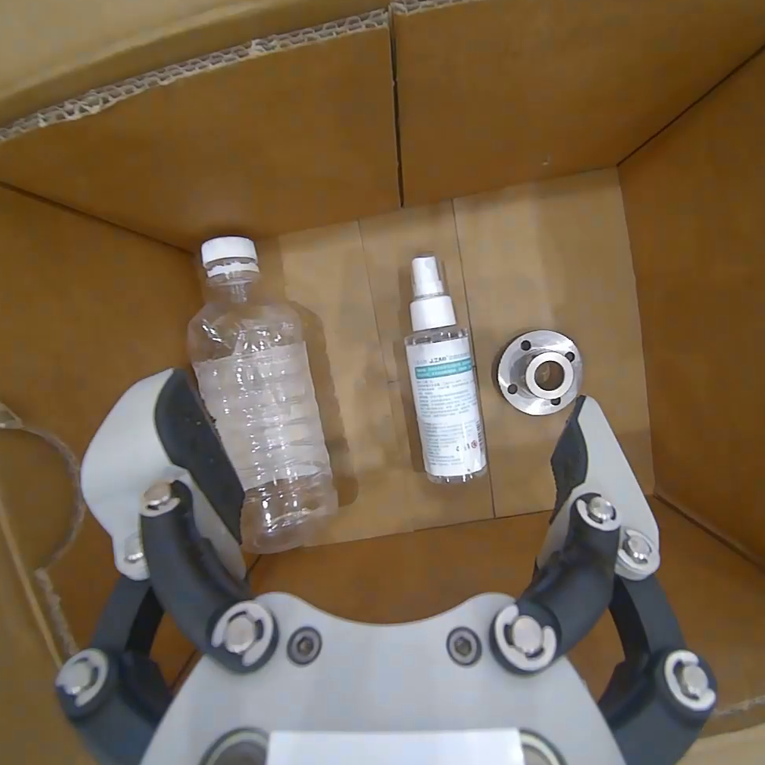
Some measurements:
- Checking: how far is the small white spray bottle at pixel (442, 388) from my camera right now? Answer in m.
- 0.222 m.
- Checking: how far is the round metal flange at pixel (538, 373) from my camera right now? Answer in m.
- 0.246 m.
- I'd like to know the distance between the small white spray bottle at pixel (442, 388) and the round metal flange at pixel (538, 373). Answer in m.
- 0.072 m.
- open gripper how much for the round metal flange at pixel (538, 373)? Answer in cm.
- 5.8 cm.
